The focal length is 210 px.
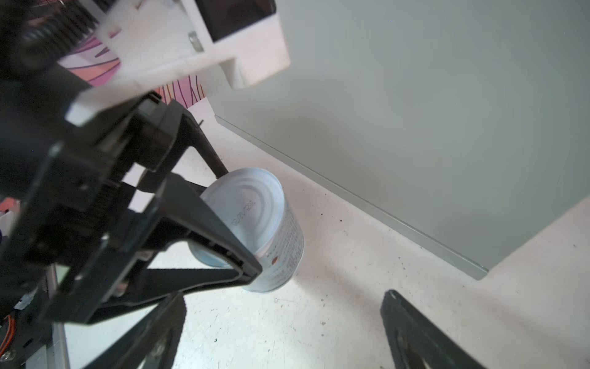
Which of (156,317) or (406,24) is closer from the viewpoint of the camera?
(156,317)

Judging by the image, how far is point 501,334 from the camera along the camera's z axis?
18.0 cm

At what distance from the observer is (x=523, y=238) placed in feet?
0.500

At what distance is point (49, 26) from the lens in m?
0.067

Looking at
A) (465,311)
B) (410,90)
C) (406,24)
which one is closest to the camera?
(406,24)

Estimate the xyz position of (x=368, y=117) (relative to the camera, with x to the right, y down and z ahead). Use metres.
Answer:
(0.078, -0.056, 0.188)

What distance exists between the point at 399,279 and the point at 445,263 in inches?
2.04

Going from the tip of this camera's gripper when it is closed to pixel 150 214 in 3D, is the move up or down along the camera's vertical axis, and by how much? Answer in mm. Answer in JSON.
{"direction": "up", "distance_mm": 41}

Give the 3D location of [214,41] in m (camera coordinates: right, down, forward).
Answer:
(-0.027, -0.053, 0.082)

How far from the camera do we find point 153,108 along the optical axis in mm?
115

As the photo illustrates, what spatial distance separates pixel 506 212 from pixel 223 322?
0.898 feet

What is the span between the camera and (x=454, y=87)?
128mm

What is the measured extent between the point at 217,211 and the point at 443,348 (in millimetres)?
136

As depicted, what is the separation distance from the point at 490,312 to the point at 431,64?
0.215 meters

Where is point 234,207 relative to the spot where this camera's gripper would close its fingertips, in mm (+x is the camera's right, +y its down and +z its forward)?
(-34, -34, 57)

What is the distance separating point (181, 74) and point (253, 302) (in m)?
0.230

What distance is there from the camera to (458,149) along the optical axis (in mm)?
148

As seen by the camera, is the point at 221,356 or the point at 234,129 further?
the point at 234,129

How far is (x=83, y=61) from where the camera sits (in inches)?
18.63

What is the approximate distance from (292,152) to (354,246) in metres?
0.162

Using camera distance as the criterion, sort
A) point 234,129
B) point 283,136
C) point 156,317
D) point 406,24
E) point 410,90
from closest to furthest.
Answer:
1. point 156,317
2. point 406,24
3. point 410,90
4. point 283,136
5. point 234,129

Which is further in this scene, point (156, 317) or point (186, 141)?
point (186, 141)

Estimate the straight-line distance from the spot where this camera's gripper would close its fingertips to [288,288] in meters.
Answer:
0.159

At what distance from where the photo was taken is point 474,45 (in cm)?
11.1

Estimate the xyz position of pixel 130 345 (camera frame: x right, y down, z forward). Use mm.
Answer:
(-47, 47, 63)

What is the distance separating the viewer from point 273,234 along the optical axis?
0.128m

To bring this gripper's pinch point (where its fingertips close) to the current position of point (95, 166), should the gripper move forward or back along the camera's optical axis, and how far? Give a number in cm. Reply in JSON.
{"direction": "back", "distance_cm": 2.9}
